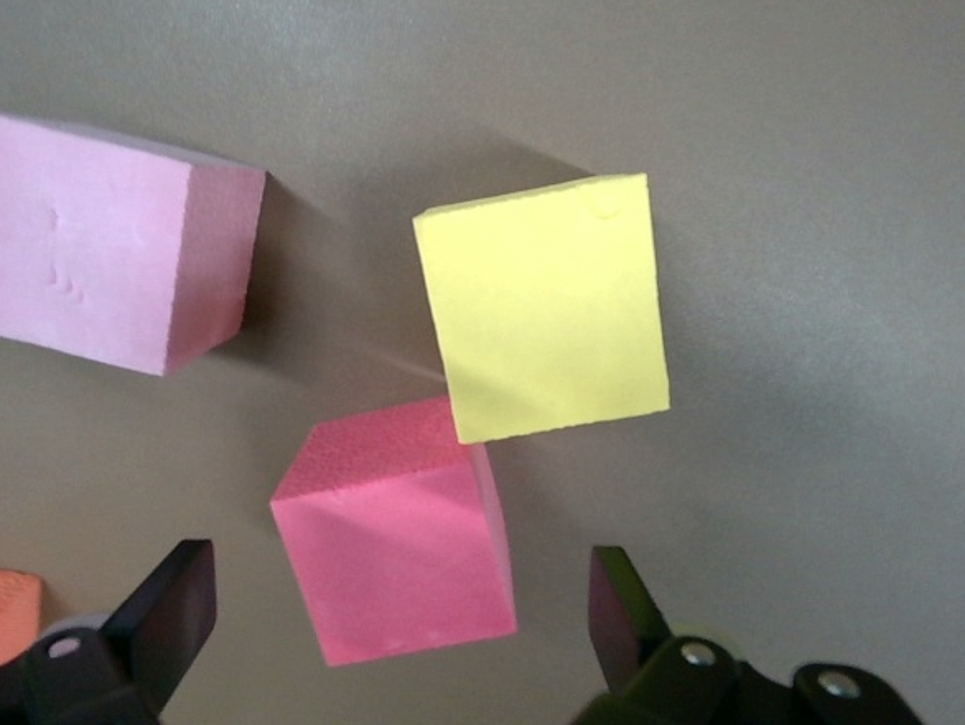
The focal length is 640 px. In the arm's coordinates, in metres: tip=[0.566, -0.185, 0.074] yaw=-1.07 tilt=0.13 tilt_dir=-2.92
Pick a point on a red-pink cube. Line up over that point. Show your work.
Red-pink cube: pixel (397, 552)
Spot straight below the gripper: (410, 533)
Error right in the picture: about -0.005 m
Error up in the picture: about -0.007 m
Picture right, in the arm's axes = (cos(yaw), sin(yaw)) = (cos(-1.07), sin(-1.07)) = (0.480, -0.877)
Picture up, in the arm's axes = (-sin(yaw), cos(yaw)) = (0.877, 0.480)
Move = error right * picture right + error up * picture up = -0.005 * (0.480, -0.877) + (-0.007) * (0.877, 0.480) = (-0.009, 0.001) m
Target = tip + move = (0.566, -0.185) + (-0.009, 0.001) = (0.557, -0.184) m
Distance to move = sqrt((-0.009)^2 + 0.001^2) = 0.009 m
Lined up to begin with (within 0.02 m)? 0.009 < 0.02, so yes
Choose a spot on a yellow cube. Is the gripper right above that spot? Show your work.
Yellow cube: pixel (545, 307)
Spot straight below the gripper: (410, 533)
Error right in the picture: about 0.038 m
Error up in the picture: about 0.067 m
Picture right, in the arm's axes = (cos(yaw), sin(yaw)) = (cos(-1.07), sin(-1.07)) = (0.480, -0.877)
Picture up, in the arm's axes = (-sin(yaw), cos(yaw)) = (0.877, 0.480)
Move = error right * picture right + error up * picture up = 0.038 * (0.480, -0.877) + 0.067 * (0.877, 0.480) = (0.077, -0.001) m
Target = tip + move = (0.566, -0.185) + (0.077, -0.001) = (0.643, -0.186) m
Distance to move = sqrt(0.077^2 + (-0.001)^2) = 0.077 m
Lined up (within 0.02 m)? 0.077 >= 0.02, so no
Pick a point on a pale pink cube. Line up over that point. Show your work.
Pale pink cube: pixel (101, 243)
Spot straight below the gripper: (410, 533)
Error right in the picture: about -0.080 m
Error up in the picture: about 0.086 m
Picture right, in the arm's axes = (cos(yaw), sin(yaw)) = (cos(-1.07), sin(-1.07)) = (0.480, -0.877)
Picture up, in the arm's axes = (-sin(yaw), cos(yaw)) = (0.877, 0.480)
Move = error right * picture right + error up * picture up = -0.080 * (0.480, -0.877) + 0.086 * (0.877, 0.480) = (0.037, 0.111) m
Target = tip + move = (0.566, -0.185) + (0.037, 0.111) = (0.603, -0.074) m
Distance to move = sqrt(0.037^2 + 0.111^2) = 0.117 m
Lined up to begin with (within 0.02 m)? 0.117 >= 0.02, so no
